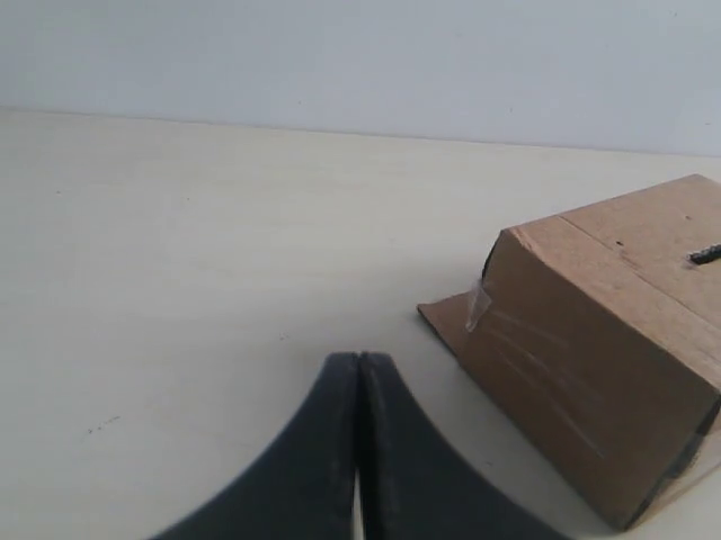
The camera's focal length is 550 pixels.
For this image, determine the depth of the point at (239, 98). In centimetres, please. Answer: 64.4 cm.
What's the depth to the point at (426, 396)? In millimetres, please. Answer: 345 mm.
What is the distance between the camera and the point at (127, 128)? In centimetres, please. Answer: 63.0 cm.
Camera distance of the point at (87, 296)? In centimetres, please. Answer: 39.5 cm.
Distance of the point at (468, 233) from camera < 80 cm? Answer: Yes.
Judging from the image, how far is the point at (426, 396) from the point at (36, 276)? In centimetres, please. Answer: 29.2 cm.
